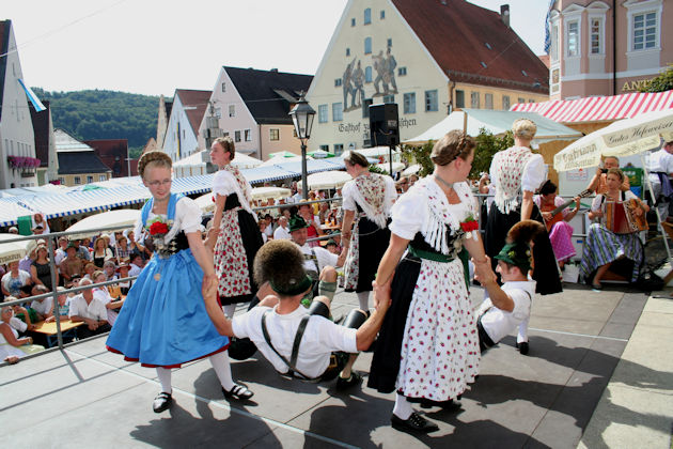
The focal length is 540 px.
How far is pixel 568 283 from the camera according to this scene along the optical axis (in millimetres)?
7223

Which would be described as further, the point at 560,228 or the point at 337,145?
the point at 337,145

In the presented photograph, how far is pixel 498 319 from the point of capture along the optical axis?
4117mm

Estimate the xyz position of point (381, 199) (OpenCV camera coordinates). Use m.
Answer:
(0.46, -0.26, 5.51)

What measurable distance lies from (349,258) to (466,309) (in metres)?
2.39

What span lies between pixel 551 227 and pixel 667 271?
1666 millimetres

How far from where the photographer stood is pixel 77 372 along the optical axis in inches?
188

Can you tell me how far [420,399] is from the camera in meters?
3.14

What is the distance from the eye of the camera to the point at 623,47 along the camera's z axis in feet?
80.4

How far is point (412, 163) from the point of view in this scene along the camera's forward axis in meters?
29.9

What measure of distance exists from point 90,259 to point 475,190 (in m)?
8.15

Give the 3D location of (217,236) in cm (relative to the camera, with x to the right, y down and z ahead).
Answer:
(-116, 12, 530)

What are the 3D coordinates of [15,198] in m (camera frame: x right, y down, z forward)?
(-11.67, -0.95, 19.69)

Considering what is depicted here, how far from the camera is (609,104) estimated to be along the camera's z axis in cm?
1567

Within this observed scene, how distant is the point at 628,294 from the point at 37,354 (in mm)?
6545

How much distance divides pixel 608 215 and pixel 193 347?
18.3ft

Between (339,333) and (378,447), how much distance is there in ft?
2.62

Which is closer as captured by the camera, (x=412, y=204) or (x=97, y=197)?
(x=412, y=204)

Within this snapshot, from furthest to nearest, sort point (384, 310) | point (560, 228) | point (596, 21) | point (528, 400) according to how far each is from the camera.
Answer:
point (596, 21)
point (560, 228)
point (528, 400)
point (384, 310)

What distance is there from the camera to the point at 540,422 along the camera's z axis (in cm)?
351

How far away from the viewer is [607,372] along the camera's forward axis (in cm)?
424

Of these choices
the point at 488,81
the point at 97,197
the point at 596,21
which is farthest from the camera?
the point at 488,81
